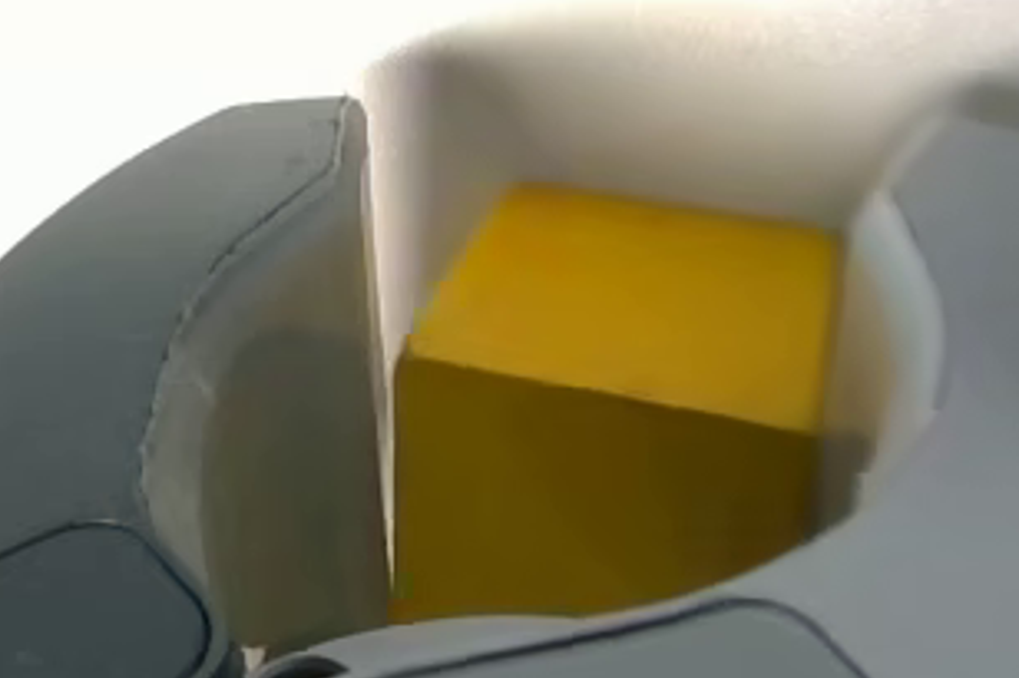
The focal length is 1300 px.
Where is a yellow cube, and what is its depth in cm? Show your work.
Location: (613, 358)
Edge pixels: (396, 395), (814, 441)
Span in the image = √((814 - 396)² + (441 - 395)²) = 421 px
Actual span ≈ 4.0 cm
Distance from the camera = focal length × actual span / span in the image = 1300 × 4.0 / 421 = 12.4 cm
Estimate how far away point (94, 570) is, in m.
0.071
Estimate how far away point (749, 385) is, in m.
0.122
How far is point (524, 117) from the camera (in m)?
0.155
